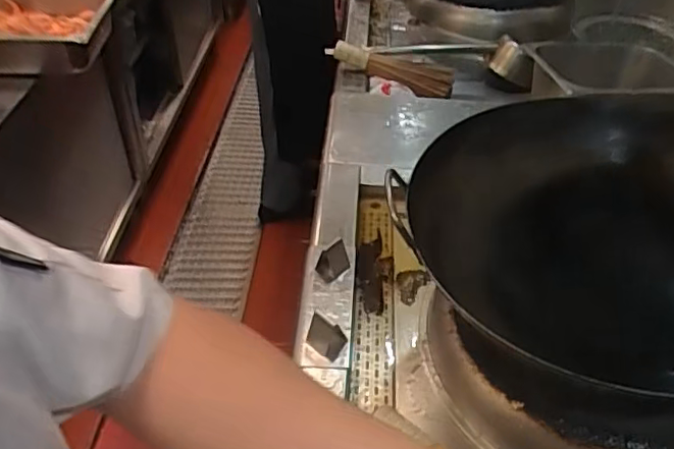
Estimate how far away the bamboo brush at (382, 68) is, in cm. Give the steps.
Edges: (326, 53), (453, 85)
Actual span parallel to the image plane: about 31.3 cm
Span in the image = sqrt((453 - 326)^2 + (85 - 53)^2) = 131 px
Focal length: about 610 px
Depth = focal length * actual span / span in the image = 610 * 31.3 / 131 = 145.7 cm
